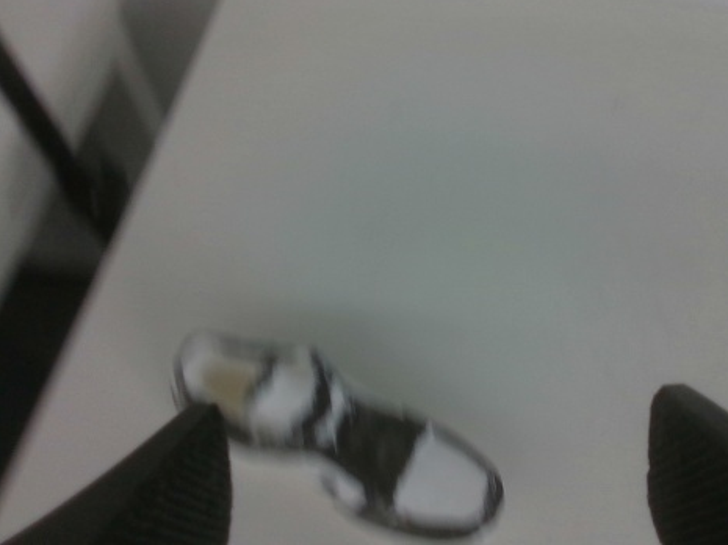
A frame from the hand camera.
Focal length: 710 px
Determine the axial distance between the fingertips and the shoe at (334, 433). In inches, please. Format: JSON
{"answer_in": 5.9}

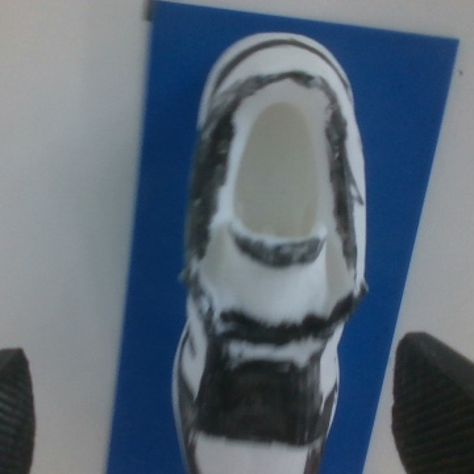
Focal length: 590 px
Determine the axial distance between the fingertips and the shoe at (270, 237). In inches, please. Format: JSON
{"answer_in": 1.3}

